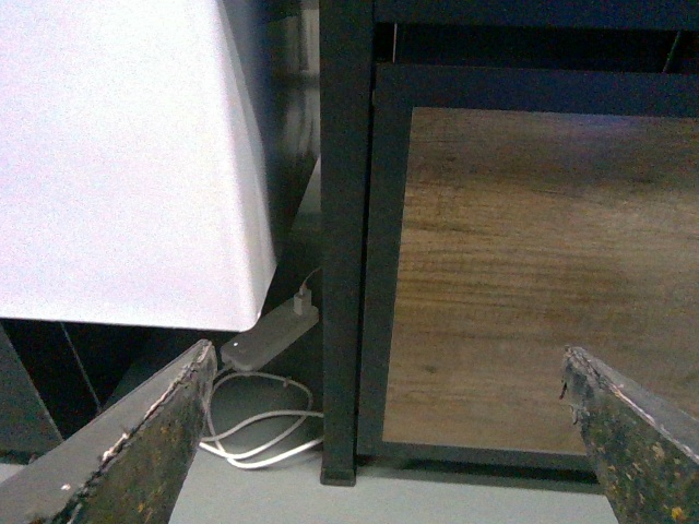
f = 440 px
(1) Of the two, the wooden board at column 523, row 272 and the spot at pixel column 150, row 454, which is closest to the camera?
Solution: The spot at pixel column 150, row 454.
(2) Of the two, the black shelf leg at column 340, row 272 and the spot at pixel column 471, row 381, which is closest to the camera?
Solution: The black shelf leg at column 340, row 272.
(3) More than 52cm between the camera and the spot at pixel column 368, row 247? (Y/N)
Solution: N.
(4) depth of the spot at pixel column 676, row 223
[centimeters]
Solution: 36cm.
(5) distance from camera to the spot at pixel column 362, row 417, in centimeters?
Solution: 53cm.
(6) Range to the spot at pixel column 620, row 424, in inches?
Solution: 3in.
